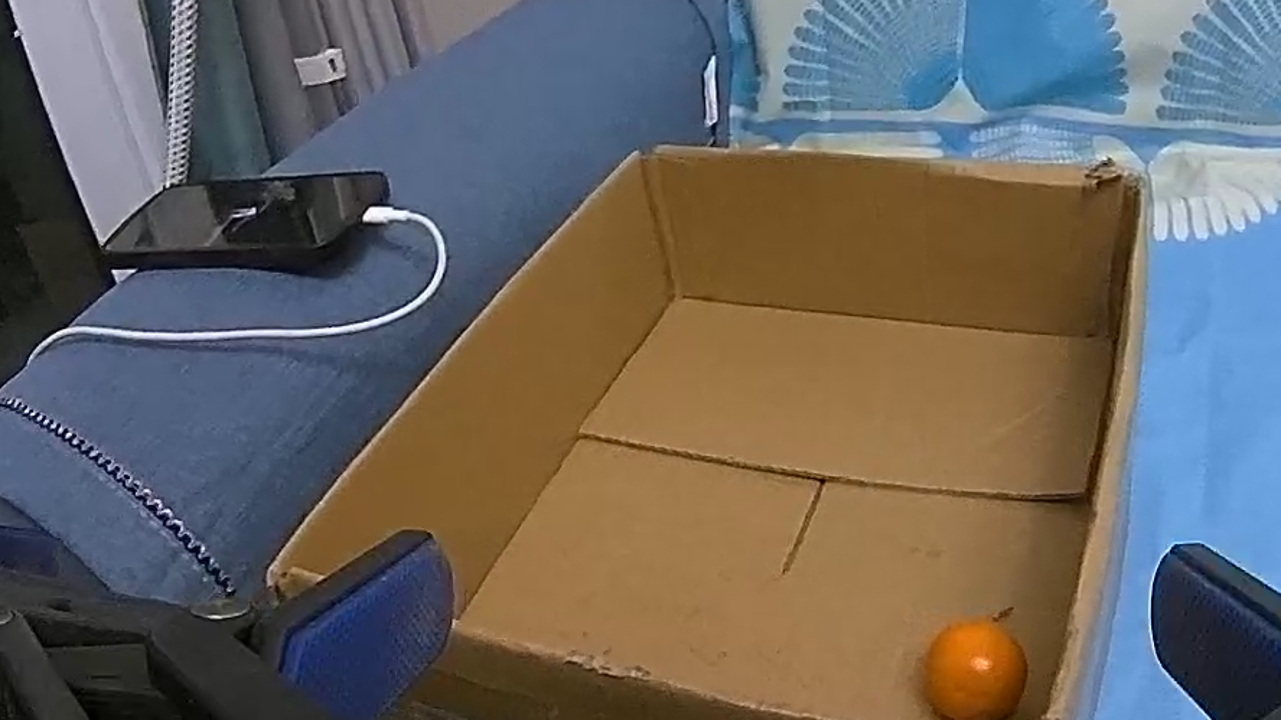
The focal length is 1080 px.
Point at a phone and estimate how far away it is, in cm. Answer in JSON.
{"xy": [289, 221], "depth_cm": 49.5}
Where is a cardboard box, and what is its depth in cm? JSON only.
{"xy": [785, 417], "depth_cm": 55.2}
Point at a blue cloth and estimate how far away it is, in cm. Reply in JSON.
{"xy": [496, 136], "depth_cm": 62.5}
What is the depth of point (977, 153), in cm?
81.8
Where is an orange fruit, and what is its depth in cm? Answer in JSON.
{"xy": [977, 671], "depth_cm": 36.6}
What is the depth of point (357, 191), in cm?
51.4
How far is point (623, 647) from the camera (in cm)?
43.5
